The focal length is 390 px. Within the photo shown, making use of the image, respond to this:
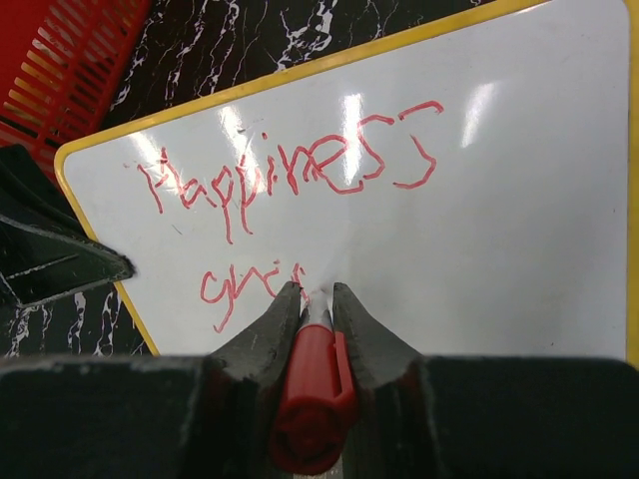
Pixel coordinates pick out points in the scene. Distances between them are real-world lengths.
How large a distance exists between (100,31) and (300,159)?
1.460ft

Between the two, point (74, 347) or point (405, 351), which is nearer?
point (405, 351)

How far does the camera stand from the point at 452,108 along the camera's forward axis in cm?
16.9

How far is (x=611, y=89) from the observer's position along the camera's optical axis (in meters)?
0.15

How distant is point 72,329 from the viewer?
0.42 m

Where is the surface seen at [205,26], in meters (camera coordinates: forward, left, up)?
(0.484, 0.148, 0.272)

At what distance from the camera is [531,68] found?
0.16 meters

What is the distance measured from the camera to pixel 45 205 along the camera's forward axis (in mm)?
257

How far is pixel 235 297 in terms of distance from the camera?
0.24m

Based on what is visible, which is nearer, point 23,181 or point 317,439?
point 317,439

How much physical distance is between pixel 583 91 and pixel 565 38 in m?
0.02

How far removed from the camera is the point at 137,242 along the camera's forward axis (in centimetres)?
24.1

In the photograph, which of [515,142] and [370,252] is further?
[370,252]

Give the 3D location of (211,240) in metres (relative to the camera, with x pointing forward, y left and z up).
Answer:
(0.227, 0.065, 0.002)

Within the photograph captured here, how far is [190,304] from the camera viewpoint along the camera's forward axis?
251 millimetres

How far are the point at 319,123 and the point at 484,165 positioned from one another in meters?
0.08

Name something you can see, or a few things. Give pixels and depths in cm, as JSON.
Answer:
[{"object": "red marker", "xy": [311, 394], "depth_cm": 6.4}]

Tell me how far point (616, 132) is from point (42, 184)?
0.33 meters
